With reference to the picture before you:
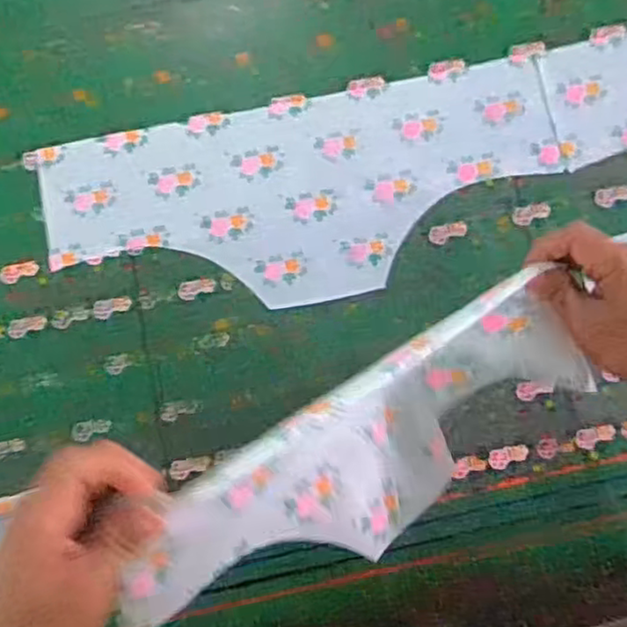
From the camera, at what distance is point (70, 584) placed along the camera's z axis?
0.317 metres

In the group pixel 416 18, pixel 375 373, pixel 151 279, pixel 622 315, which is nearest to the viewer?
pixel 375 373

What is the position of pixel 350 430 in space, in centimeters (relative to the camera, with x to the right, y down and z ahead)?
(2.5, 8.0, 46.2)

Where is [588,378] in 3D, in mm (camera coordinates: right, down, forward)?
(199, 48, 504)

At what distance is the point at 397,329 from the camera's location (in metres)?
0.604

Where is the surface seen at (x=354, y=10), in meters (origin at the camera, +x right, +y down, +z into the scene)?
(0.037, -0.279, 0.666)

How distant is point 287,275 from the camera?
606mm

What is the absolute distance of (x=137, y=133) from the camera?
0.628m

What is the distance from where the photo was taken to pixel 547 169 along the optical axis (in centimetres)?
63.3

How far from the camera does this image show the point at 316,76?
0.647 m

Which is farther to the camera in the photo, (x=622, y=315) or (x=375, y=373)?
(x=622, y=315)

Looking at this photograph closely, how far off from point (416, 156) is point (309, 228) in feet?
0.384

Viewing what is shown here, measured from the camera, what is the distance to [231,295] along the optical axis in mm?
601

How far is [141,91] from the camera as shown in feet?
2.109

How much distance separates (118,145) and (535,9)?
15.90 inches

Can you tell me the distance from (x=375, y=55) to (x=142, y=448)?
0.413 meters

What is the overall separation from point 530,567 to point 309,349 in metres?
0.261

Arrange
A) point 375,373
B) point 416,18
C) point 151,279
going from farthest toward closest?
point 416,18 > point 151,279 > point 375,373

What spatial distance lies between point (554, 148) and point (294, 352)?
11.67 inches

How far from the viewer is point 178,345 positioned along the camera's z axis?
23.29 inches

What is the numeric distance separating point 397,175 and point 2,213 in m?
0.356

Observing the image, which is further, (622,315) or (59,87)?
(59,87)

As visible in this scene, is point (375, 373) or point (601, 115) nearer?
point (375, 373)
